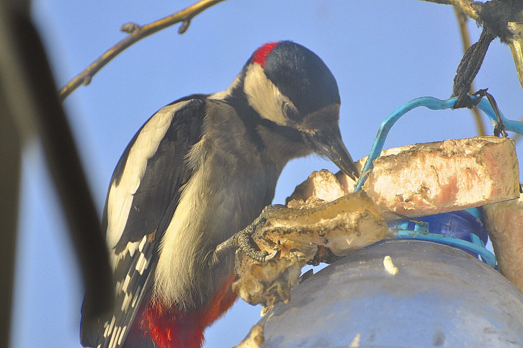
Q1. Which is closer: the spot at (221, 295), the spot at (433, 286)?
A1. the spot at (433, 286)

Q2. What distance separates the block of suet at (444, 175) from the camera? Round it.
A2. 0.28 metres

Q3. How far does the spot at (522, 267) lie from the point of view of this shot? Round it.
A3. 0.30 metres

Q4. Camera-to-spot at (465, 158) range? Round it.
A4. 0.27 metres

